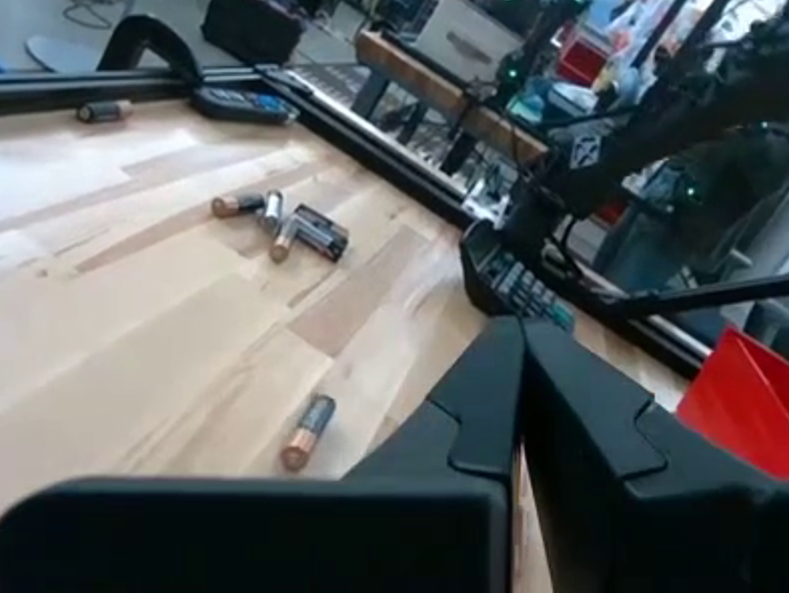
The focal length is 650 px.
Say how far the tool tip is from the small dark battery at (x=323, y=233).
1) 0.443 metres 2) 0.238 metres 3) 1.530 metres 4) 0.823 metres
1
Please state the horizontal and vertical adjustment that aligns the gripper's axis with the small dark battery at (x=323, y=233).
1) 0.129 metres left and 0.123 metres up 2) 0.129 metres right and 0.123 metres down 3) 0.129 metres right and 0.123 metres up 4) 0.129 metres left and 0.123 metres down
4
